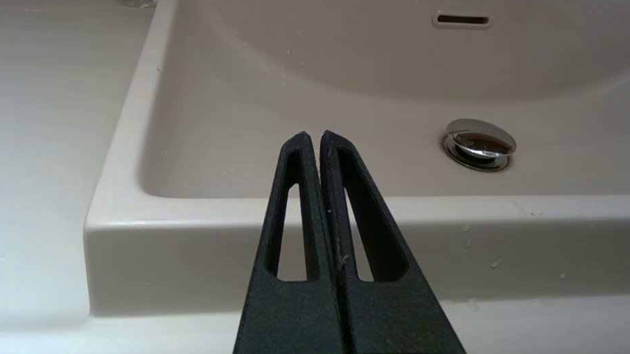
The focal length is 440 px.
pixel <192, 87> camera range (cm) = 33
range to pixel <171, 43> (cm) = 30
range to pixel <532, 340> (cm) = 22
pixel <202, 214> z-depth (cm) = 17
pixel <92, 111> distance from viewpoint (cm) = 32
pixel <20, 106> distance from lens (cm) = 31
